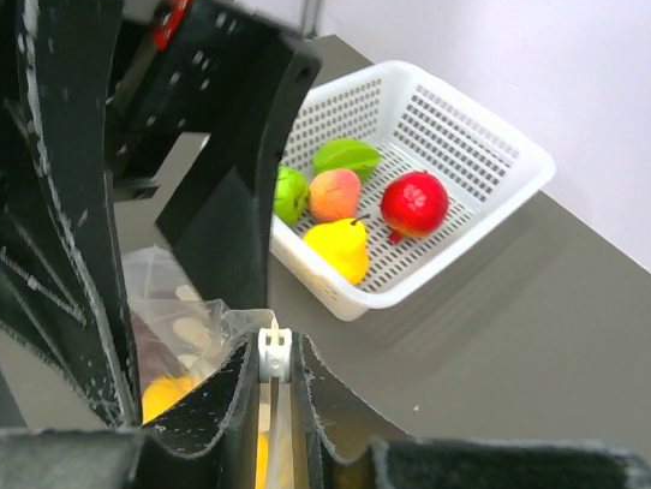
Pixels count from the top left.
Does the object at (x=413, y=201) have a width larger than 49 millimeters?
yes
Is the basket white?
Yes, it's white.
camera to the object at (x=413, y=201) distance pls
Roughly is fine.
529 millimeters
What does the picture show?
A robot gripper holds a clear plastic bag near a white basket of colorful fruit on a grey surface.
